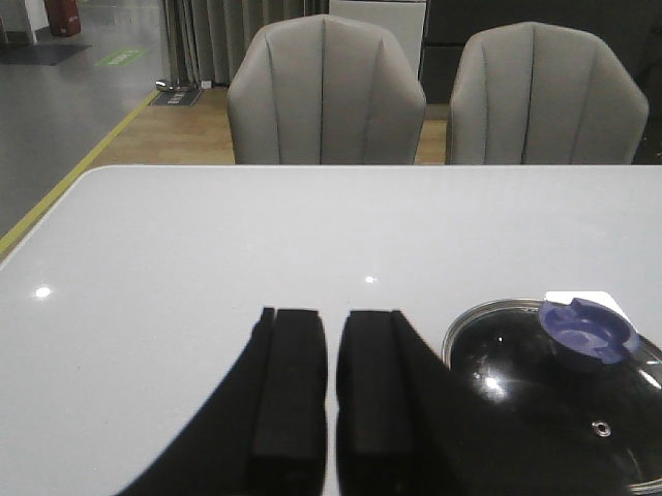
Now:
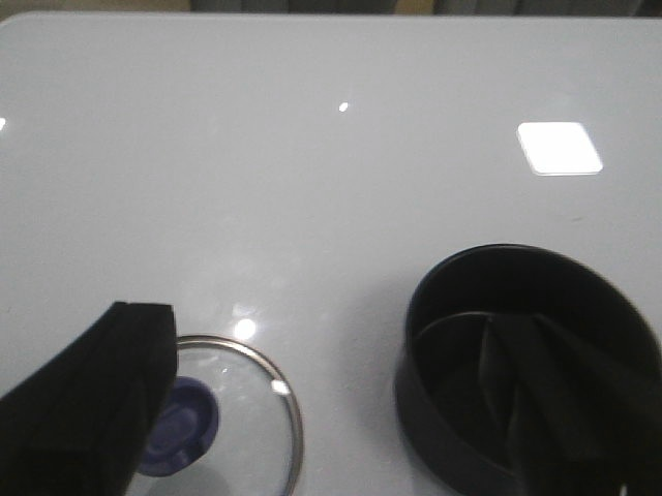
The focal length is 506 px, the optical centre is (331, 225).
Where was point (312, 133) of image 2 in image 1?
[347, 240]
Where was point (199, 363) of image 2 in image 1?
hidden
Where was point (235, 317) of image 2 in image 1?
hidden
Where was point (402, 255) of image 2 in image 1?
[432, 333]
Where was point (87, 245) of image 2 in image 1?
[150, 320]
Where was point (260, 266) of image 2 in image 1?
hidden
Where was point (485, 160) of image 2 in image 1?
[502, 261]
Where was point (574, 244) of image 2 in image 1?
hidden
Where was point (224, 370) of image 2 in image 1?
hidden
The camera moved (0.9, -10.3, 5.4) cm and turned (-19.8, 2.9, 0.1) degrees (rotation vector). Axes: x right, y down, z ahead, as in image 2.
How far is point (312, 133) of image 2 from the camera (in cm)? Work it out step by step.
In image 1: (347, 240)
Lens distortion: small
Corrected for the turn = (347, 240) rotated by (19.8, -2.9, -0.1) degrees = (321, 60)
Parallax in y = 60 − 133 = -73 px
Pixels from centre = 60 − 225 = -165 px
Depth = (focal length × move down − pixels from centre × move ahead) ÷ parallax = (506 × (-10.3) − (-165) × 5.4) ÷ (-73) = (-5211.8 − (-891)) ÷ (-73) = -4320.8 ÷ (-73) = 59.2 cm
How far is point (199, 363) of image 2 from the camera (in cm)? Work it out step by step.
In image 1: hidden, so can't triangulate
Depth by eye ≈ 40.2 cm
